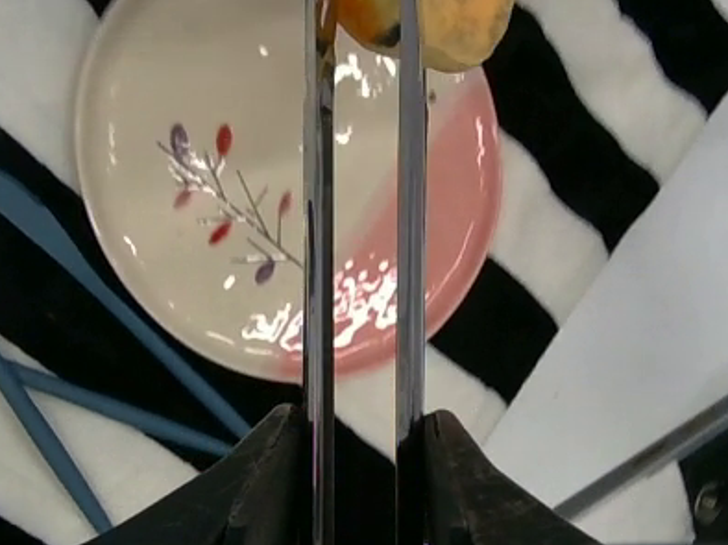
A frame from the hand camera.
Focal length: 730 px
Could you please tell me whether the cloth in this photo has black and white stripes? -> Yes, it does.
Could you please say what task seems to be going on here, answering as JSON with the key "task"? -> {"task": "picking up a yellow-orange object from a plate or placing it there"}
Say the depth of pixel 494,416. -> 398 mm
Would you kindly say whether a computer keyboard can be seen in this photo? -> No, none is visible.
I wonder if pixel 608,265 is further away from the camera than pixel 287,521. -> Yes
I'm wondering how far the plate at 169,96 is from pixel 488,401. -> 225 mm
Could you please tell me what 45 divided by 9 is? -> It is 5.
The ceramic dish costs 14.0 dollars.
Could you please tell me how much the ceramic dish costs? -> The ceramic dish costs 14.0 dollars.
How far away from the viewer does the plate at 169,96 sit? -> 315 mm
